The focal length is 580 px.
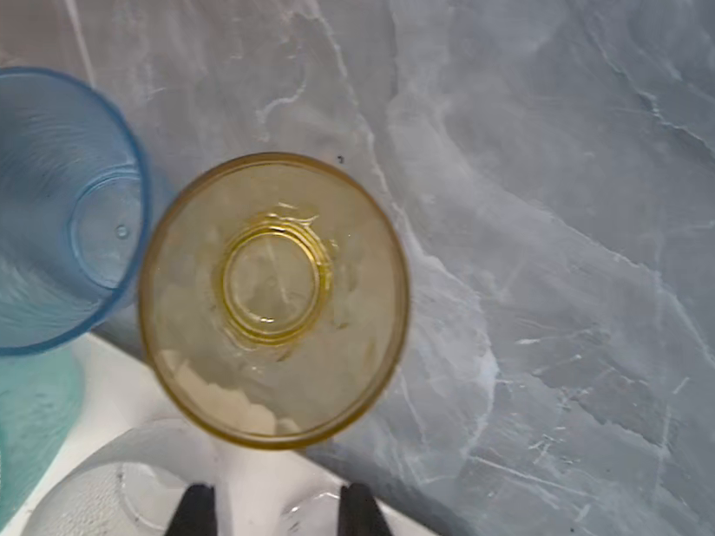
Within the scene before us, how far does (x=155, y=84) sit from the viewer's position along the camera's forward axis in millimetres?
306

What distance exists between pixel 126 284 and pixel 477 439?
22.3 cm

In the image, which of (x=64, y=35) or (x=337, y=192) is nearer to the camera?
(x=337, y=192)

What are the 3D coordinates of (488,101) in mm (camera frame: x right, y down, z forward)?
(72, -90, 335)

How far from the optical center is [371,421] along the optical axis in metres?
0.326

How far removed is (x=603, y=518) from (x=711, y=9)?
0.906 ft

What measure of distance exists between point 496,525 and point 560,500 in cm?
3.6

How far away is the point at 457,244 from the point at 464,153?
48mm

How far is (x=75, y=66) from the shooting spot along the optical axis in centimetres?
29.8

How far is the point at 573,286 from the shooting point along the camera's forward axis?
1.125 feet

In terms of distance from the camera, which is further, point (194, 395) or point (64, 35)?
point (64, 35)

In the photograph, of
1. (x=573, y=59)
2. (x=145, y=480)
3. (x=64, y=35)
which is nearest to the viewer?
(x=145, y=480)

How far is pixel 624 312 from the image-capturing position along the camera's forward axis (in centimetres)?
34.7

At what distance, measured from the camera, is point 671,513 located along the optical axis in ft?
1.152

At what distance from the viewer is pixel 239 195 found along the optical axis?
0.180m

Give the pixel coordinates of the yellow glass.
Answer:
(274, 298)

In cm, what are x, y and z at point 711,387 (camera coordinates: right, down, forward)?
(18.8, 5.7, 35.5)

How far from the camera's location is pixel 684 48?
35.3cm
